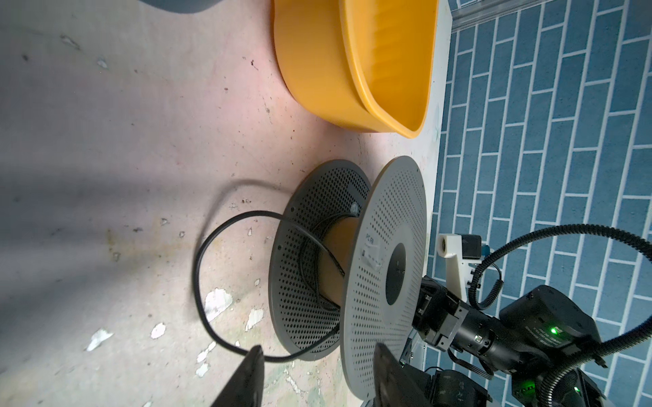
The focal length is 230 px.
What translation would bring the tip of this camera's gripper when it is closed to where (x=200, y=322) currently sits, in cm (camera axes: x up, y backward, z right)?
(-0.5, -4.3, -6.9)

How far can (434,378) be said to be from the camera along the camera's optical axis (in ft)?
1.449

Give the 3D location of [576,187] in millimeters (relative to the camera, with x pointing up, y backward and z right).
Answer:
(74, -508, 576)

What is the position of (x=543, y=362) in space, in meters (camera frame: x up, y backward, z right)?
(-0.154, -0.270, 0.269)

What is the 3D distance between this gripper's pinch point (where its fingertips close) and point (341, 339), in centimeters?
5.0

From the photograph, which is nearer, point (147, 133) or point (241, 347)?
point (147, 133)

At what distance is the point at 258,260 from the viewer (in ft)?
0.547

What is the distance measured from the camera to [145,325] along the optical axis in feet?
0.378

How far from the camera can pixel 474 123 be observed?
612 millimetres

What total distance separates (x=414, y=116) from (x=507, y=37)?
23.12 inches

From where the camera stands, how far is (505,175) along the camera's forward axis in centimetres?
58.0

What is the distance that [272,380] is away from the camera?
19.3 cm

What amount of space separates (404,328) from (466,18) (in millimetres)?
738

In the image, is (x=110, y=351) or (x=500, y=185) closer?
(x=110, y=351)

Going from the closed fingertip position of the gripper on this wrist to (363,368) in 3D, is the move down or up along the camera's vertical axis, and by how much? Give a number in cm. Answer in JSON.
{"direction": "down", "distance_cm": 5.0}

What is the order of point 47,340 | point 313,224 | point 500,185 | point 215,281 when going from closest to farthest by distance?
point 47,340
point 215,281
point 313,224
point 500,185

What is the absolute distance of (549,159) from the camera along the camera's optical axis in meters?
0.530

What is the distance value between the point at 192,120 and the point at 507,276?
75.8 centimetres

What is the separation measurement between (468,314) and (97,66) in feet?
1.316

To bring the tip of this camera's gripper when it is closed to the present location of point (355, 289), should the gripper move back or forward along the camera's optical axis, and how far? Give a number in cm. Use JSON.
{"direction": "forward", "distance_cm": 5.0}

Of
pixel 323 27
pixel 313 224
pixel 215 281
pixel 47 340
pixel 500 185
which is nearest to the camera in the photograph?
pixel 47 340

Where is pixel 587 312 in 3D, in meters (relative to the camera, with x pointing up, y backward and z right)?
(-0.188, -0.513, 0.610)

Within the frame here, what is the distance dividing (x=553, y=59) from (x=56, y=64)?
81.1cm

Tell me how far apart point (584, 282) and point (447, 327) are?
19.31 inches

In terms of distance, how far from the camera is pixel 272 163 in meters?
0.167

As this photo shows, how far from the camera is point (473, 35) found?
1.958 feet

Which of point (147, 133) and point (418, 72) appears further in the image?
point (418, 72)
